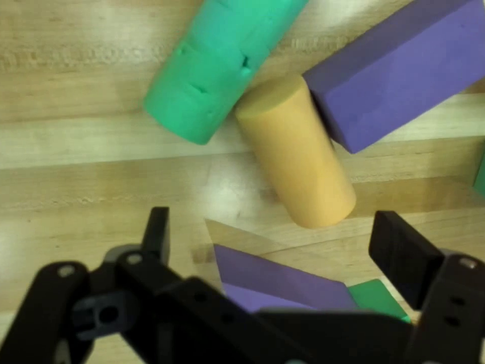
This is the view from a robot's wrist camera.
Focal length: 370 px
Input: Can the hand, opened 0.07 m, get around the orange cylinder at (x=297, y=156)?
Output: yes
Input: Which one is more distant from the lens: the orange cylinder at (x=297, y=156) or the green block at (x=377, y=298)?
Output: The green block is deeper.
Input: Camera-wise, the purple rectangular block at (x=405, y=70) or the purple wedge block at (x=279, y=278), which is closer?
Output: The purple rectangular block.
Input: Figure out the length of the orange cylinder at (x=297, y=156).
Output: Probably 0.080 m.
Input: distance from the purple wedge block at (x=279, y=278) to the green block at (x=377, y=298)?
Output: Just about 0.076 m.
